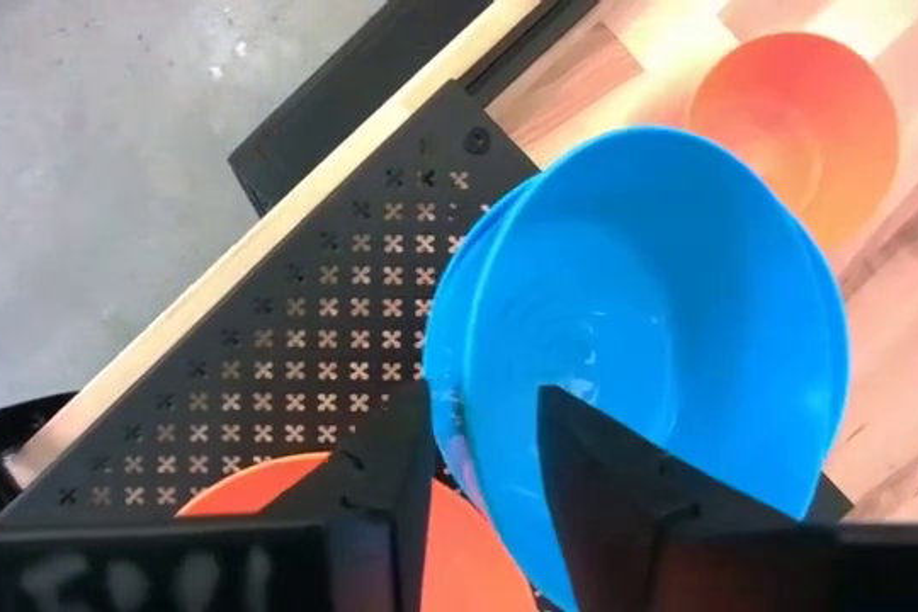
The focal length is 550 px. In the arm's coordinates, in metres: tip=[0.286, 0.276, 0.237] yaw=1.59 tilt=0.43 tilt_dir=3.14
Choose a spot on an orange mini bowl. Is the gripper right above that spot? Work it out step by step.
Orange mini bowl: at (794, 104)
Spot straight below the gripper: (482, 397)
Error right in the picture: about 0.198 m
Error up in the picture: about 0.155 m
Picture right, in the arm's axes = (cos(yaw), sin(yaw)) = (cos(1.59), sin(1.59)) = (-0.019, 1.000)
Picture up, in the arm's axes = (-sin(yaw), cos(yaw)) = (-1.000, -0.019)
Move = error right * picture right + error up * picture up = 0.198 * (-0.019, 1.000) + 0.155 * (-1.000, -0.019) = (-0.159, 0.195) m
New position = tip + move = (0.286, 0.276) + (-0.159, 0.195) = (0.127, 0.471) m
Length of the move = sqrt((-0.159)^2 + 0.195^2) = 0.252 m
Lined up (within 0.02 m)? 0.252 >= 0.02, so no
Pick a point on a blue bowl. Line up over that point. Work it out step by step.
Blue bowl: at (646, 281)
Spot straight below the gripper: (482, 397)
Error right in the picture: about 0.057 m
Error up in the picture: about 0.034 m
Picture right, in the arm's axes = (cos(yaw), sin(yaw)) = (cos(1.59), sin(1.59)) = (-0.019, 1.000)
Picture up, in the arm's axes = (-sin(yaw), cos(yaw)) = (-1.000, -0.019)
Move = error right * picture right + error up * picture up = 0.057 * (-0.019, 1.000) + 0.034 * (-1.000, -0.019) = (-0.035, 0.056) m
New position = tip + move = (0.286, 0.276) + (-0.035, 0.056) = (0.251, 0.332) m
Length of the move = sqrt((-0.035)^2 + 0.056^2) = 0.066 m
Lined up already (within 0.02 m)? 0.066 >= 0.02, so no
